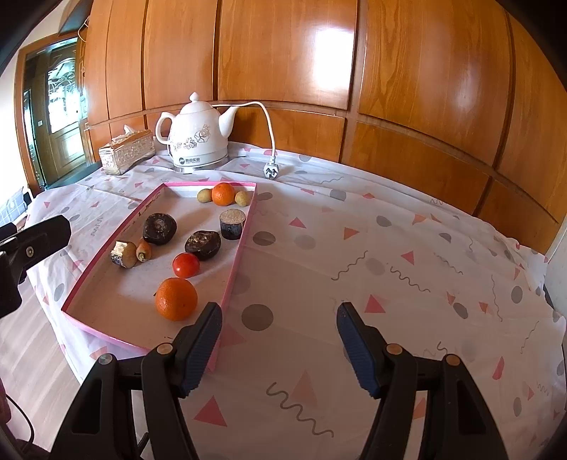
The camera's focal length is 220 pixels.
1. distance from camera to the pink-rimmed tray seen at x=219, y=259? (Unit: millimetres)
It's roughly 257 mm from the lens.
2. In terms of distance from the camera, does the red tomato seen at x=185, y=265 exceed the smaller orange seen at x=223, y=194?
No
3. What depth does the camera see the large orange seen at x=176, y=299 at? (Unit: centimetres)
17.1 cm, roughly.
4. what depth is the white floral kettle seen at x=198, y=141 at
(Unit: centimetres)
The white floral kettle seen at x=198, y=141 sits about 43.2 cm away.
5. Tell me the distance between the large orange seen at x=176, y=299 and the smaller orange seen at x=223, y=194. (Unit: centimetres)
It comes to 20.7 cm.
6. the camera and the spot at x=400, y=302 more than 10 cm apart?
Yes
